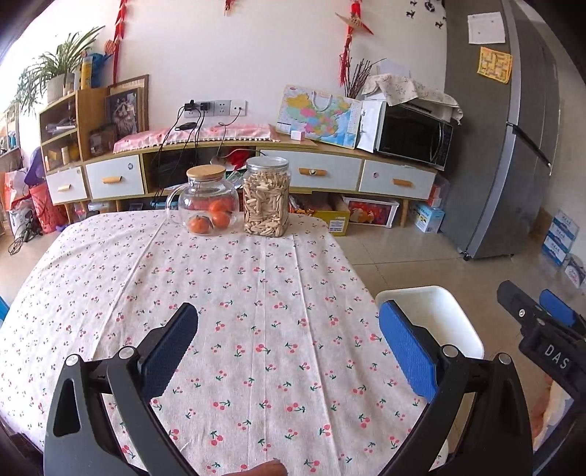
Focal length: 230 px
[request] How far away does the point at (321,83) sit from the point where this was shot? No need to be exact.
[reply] approximately 963 millimeters
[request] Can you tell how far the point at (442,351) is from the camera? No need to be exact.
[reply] approximately 63 millimeters
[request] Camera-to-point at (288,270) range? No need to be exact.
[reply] approximately 383 millimeters
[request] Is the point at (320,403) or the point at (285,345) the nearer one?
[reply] the point at (320,403)
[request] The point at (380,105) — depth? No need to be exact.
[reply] approximately 805 millimeters
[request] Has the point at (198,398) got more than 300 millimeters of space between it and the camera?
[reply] no
